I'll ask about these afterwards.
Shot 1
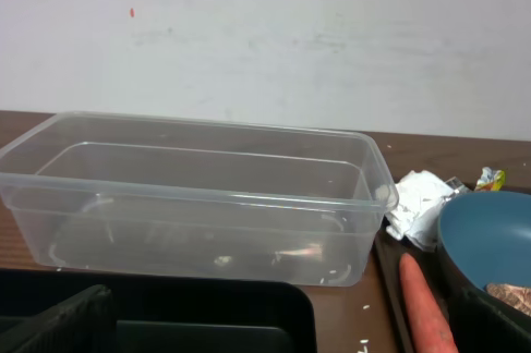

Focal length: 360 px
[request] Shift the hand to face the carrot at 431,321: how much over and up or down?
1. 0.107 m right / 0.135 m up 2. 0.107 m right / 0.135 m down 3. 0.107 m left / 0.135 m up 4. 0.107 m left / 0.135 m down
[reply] 2
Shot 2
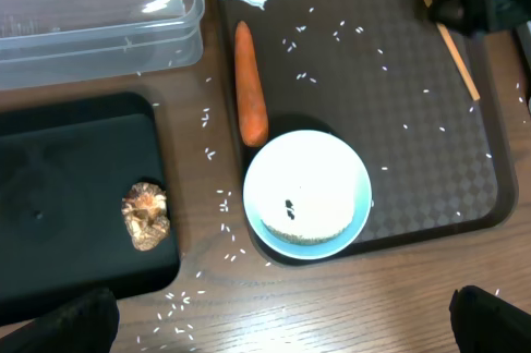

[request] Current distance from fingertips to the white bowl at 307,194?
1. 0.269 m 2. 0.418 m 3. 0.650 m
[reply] 1
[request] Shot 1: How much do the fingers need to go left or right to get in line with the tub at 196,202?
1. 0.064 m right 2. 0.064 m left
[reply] 2
